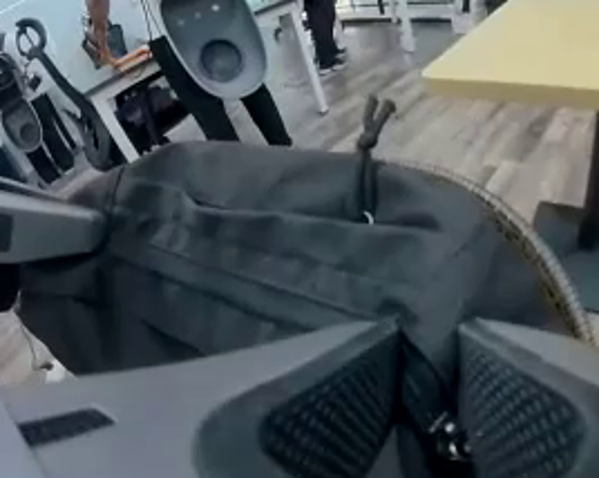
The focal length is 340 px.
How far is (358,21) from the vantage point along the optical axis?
391.9 cm

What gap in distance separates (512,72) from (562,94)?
0.09 meters

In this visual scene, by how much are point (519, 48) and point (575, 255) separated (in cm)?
74.4

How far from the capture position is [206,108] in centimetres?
142.7

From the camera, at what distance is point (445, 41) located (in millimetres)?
2483

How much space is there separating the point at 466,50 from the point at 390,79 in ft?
6.54

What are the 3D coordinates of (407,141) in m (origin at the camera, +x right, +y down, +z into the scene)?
(0.532, -0.488, 1.610)

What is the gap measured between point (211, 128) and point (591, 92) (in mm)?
1471

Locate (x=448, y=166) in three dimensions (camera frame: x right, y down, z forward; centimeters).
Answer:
(63.6, -30.6, 135.4)

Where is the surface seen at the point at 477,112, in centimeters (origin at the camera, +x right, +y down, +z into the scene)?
(92.7, -66.8, 154.7)

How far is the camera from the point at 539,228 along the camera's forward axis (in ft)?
3.06

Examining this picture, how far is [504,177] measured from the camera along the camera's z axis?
117.0 cm

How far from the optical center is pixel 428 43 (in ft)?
8.49

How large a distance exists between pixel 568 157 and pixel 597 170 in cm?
69.1

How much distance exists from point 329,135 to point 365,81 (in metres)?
0.76

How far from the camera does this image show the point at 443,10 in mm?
3003

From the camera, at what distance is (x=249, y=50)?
3.861 feet

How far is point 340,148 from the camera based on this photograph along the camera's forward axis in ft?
5.89
